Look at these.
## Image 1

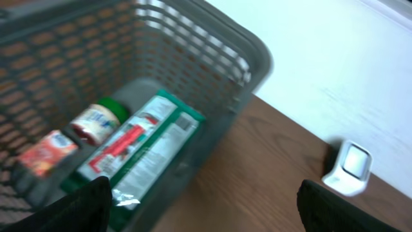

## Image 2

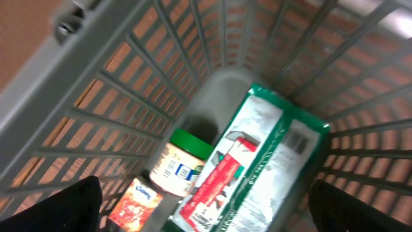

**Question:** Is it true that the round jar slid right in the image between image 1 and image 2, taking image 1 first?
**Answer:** yes

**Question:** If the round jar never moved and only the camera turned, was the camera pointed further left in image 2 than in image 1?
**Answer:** yes

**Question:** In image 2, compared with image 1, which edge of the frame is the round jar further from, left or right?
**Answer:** left

